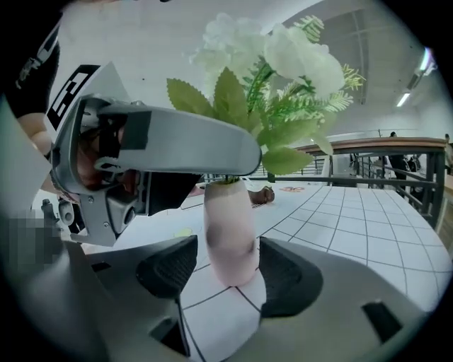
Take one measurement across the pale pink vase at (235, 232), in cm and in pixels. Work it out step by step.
True size ≈ 4.9 cm
Opposite edges: (204, 237), (255, 230)
Size in the image = sqrt((255 - 204)^2 + (237 - 230)^2) = 51 px
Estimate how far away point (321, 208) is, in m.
0.238
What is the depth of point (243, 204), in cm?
9.2
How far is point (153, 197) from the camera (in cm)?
11.6
